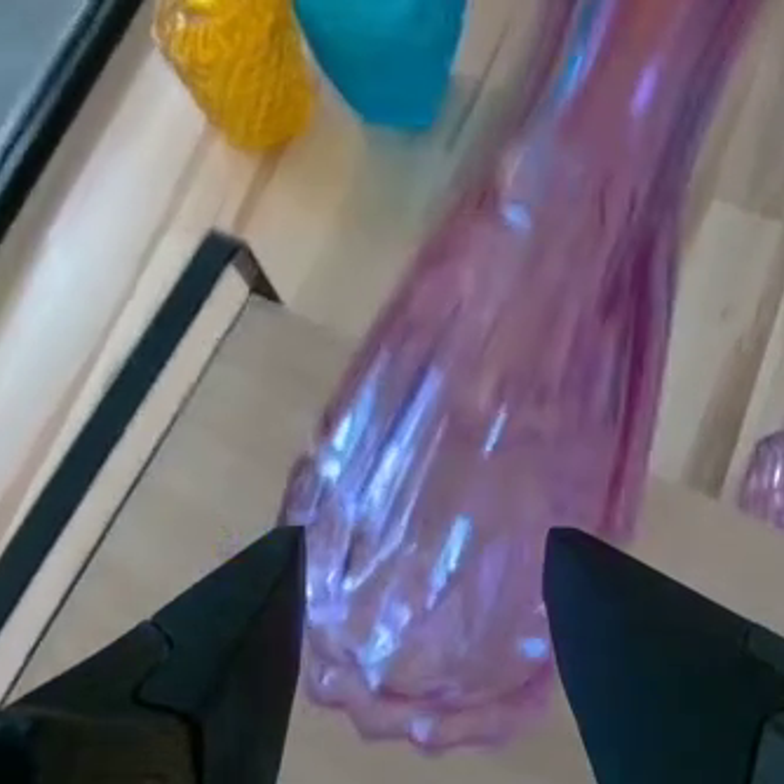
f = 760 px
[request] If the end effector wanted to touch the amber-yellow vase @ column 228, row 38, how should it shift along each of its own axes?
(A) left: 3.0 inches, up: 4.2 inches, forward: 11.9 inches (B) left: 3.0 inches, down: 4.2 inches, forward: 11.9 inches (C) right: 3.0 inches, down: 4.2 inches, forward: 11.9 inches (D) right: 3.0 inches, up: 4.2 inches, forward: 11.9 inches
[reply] (A) left: 3.0 inches, up: 4.2 inches, forward: 11.9 inches
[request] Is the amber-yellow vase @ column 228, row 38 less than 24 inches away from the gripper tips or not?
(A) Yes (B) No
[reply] (A) Yes
